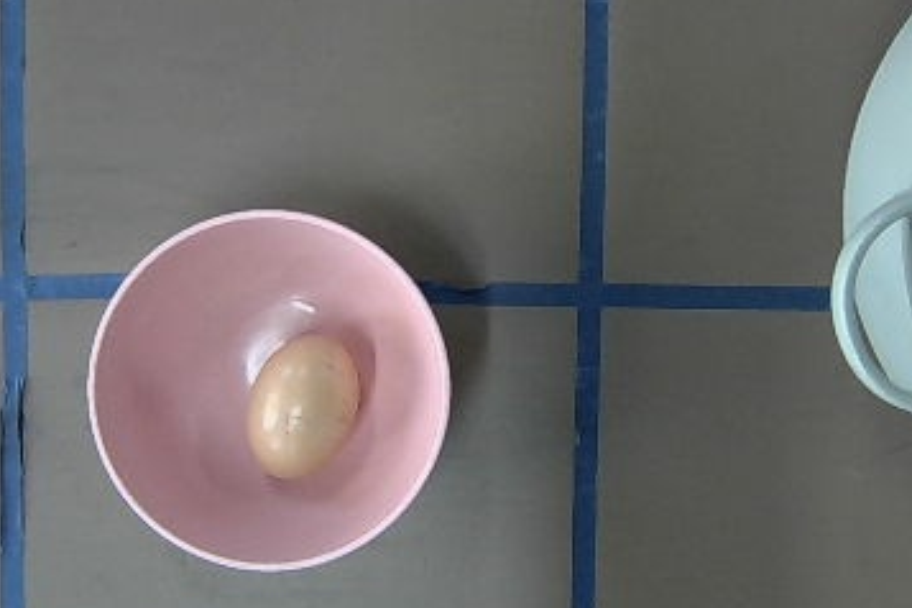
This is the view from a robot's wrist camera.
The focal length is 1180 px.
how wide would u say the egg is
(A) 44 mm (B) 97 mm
A

